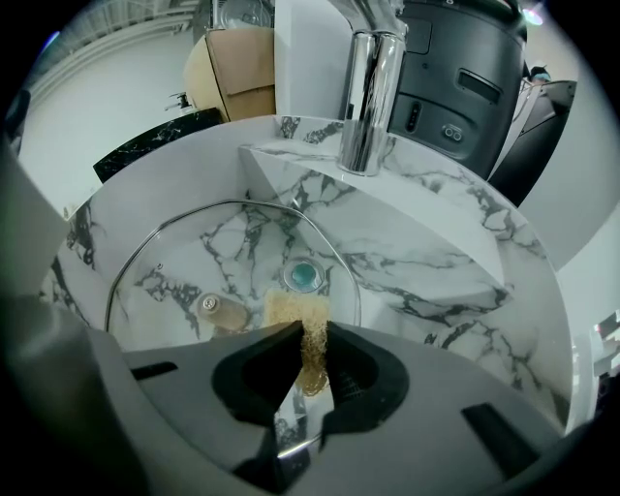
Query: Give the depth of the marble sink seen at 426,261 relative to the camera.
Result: About 10.8 cm.
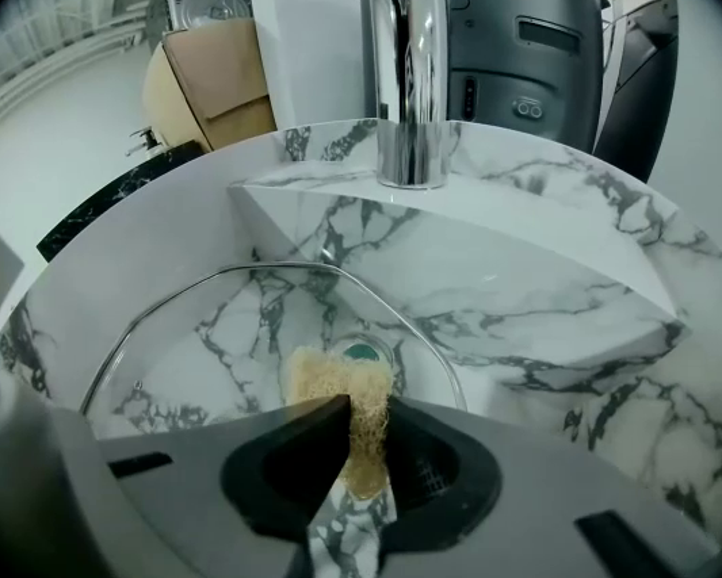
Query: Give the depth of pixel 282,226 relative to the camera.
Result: About 18.5 cm.
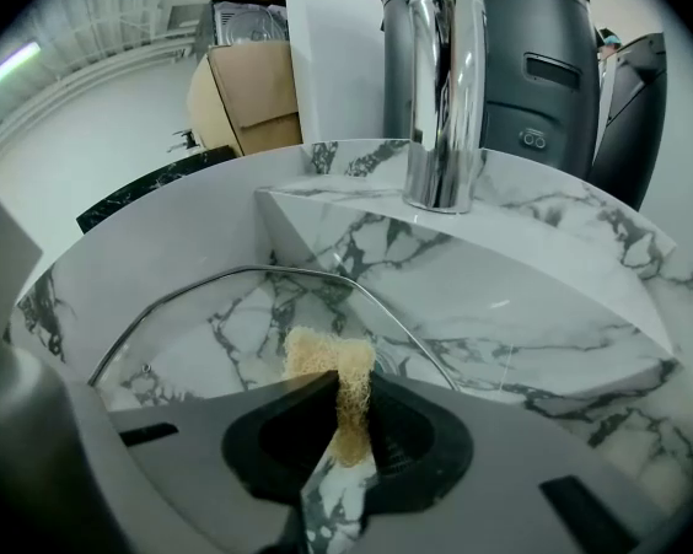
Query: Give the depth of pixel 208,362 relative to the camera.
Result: About 16.5 cm.
